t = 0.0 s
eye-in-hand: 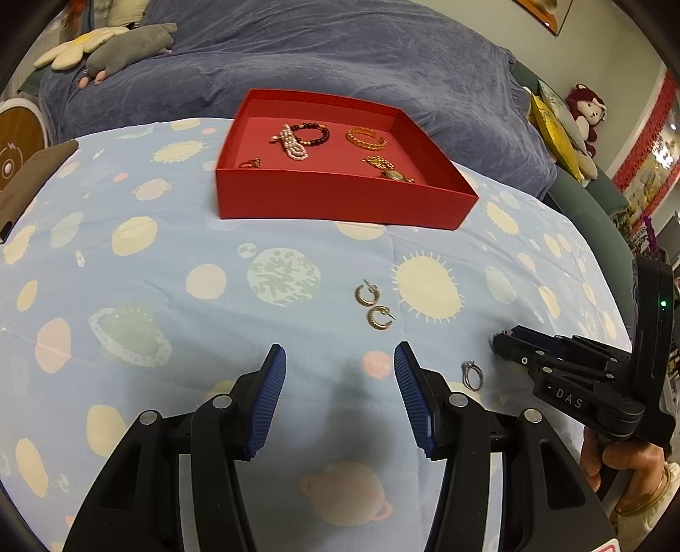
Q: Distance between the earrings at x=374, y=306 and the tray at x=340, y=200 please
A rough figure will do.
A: Best guess: 9 centimeters.
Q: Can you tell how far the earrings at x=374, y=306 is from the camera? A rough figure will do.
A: That's 19 centimeters.
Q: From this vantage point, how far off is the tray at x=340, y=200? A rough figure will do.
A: Estimated at 21 centimeters.
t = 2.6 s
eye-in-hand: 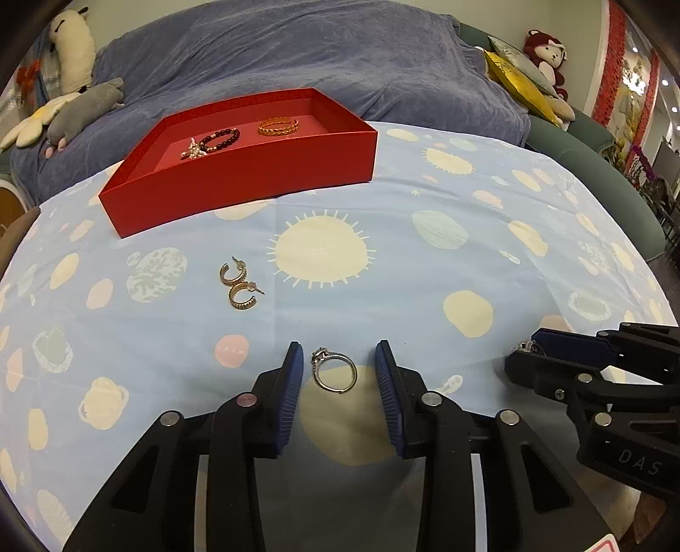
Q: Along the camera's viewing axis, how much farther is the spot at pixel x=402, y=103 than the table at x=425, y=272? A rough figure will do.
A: by 51 centimeters
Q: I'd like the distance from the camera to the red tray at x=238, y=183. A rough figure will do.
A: I'd estimate 18 centimeters.
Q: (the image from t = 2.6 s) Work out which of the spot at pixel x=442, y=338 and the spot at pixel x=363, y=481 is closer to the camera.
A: The spot at pixel x=363, y=481 is closer.
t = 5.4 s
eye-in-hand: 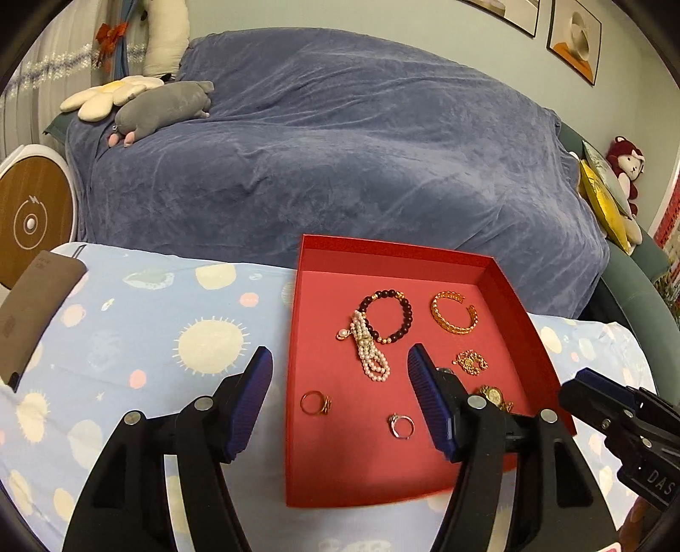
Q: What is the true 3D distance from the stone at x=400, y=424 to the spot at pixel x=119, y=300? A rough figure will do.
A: That's roughly 31 centimeters.
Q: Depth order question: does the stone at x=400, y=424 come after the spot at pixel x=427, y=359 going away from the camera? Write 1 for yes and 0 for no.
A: 1
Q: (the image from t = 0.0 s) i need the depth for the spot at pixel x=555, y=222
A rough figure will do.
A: Around 42 centimeters.
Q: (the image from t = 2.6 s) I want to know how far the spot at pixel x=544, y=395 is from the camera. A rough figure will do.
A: 8 centimeters from the camera.
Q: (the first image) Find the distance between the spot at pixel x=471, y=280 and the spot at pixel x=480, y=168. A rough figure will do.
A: Roughly 81 centimeters.
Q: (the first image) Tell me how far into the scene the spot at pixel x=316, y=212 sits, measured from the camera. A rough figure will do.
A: Around 21 centimeters.
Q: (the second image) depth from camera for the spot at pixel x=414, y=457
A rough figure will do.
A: 6 centimeters from the camera.
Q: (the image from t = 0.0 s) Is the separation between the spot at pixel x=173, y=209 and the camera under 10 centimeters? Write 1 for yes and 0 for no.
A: 0
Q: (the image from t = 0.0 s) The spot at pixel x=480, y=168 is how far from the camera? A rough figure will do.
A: The depth is 81 centimeters.
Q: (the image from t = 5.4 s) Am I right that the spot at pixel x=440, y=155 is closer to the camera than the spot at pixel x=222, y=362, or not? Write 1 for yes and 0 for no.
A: 0
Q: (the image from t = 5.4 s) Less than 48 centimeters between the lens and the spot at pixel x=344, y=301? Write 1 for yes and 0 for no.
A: 1
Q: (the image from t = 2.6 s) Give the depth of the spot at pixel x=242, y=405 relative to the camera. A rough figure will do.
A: Approximately 7 centimeters.
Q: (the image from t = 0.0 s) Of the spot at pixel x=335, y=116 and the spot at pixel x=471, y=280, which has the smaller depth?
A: The spot at pixel x=471, y=280 is in front.
